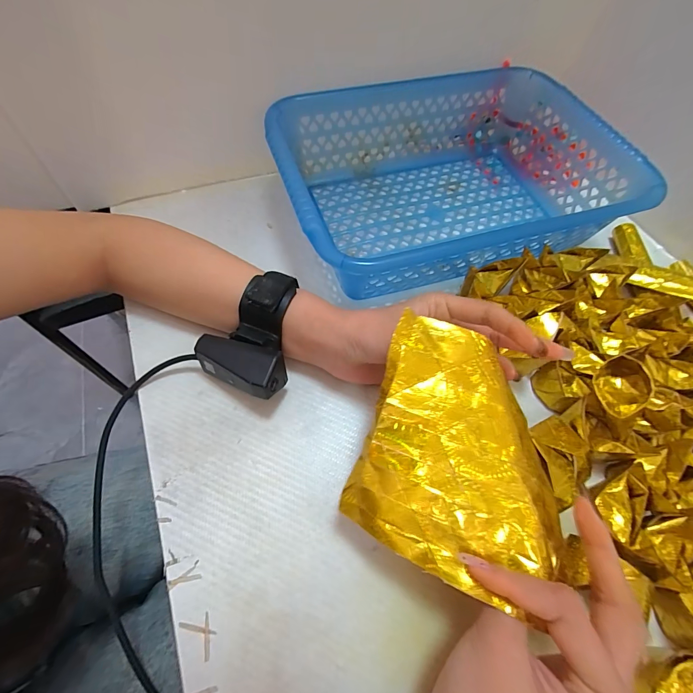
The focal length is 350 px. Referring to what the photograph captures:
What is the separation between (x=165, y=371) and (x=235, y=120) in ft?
0.891

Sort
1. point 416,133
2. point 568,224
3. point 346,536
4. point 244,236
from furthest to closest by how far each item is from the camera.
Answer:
point 416,133
point 244,236
point 568,224
point 346,536

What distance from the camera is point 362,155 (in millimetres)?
416

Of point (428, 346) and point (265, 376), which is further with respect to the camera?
point (265, 376)

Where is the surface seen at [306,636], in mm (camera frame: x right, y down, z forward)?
(-25, 177, 213)

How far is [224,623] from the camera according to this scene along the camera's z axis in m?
0.214

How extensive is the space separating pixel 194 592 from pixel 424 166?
0.477 meters

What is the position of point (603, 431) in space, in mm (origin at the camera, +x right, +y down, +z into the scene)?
(199, 66, 270)

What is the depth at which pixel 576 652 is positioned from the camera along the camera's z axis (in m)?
0.150

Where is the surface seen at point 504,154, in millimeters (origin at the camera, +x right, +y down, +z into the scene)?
(204, -248, 451)

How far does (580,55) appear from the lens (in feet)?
1.483

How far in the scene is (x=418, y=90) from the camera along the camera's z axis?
0.382m

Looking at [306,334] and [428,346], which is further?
[306,334]

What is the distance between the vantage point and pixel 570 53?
45.2cm

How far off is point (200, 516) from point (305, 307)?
0.166 m

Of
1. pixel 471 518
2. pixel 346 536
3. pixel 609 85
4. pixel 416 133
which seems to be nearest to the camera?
pixel 471 518

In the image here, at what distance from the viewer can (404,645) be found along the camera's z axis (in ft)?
0.704

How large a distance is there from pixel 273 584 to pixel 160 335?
219mm

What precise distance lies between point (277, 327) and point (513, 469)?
0.184m

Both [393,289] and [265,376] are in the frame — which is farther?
[393,289]

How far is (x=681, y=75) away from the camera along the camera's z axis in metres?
0.444

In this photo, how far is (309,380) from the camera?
0.296 metres

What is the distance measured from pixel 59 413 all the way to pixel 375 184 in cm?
112.3
